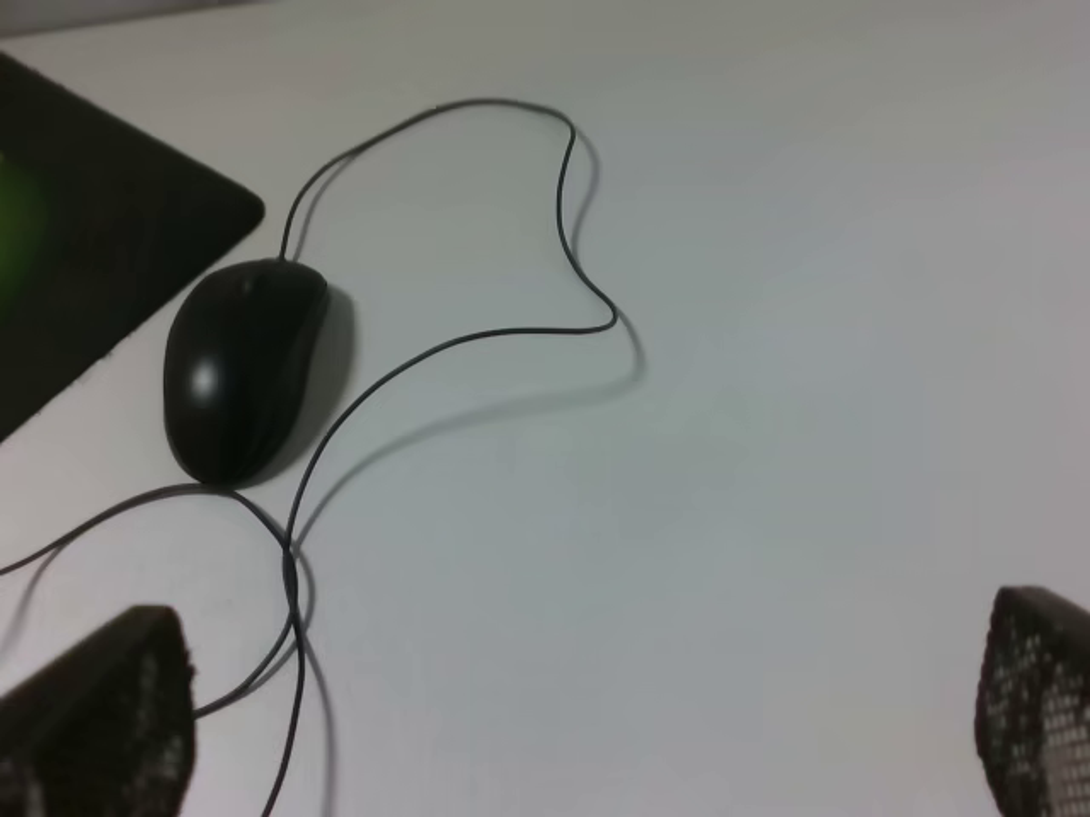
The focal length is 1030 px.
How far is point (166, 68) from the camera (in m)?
0.61
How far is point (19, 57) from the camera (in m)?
0.63
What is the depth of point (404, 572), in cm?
41.1
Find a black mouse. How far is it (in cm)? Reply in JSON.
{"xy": [244, 332], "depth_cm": 44.0}
